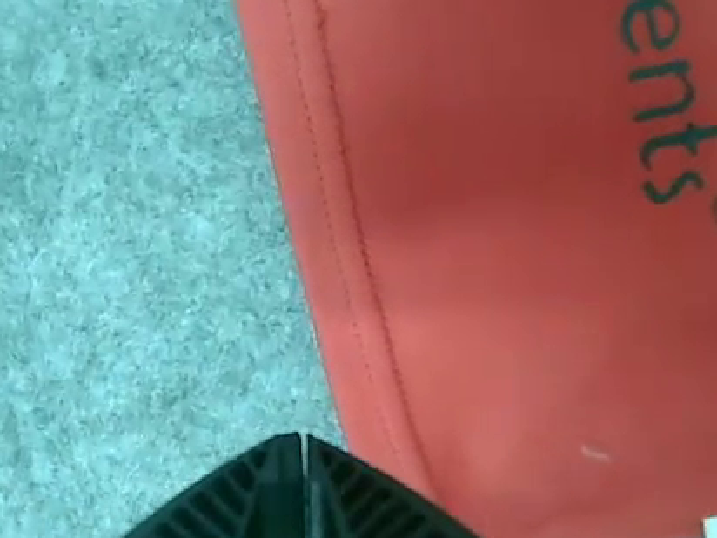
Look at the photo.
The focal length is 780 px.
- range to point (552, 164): 6.8 inches
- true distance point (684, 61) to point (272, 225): 3.8 inches
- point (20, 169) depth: 7.3 inches
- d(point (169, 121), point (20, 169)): 1.5 inches
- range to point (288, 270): 7.3 inches
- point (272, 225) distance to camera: 7.3 inches
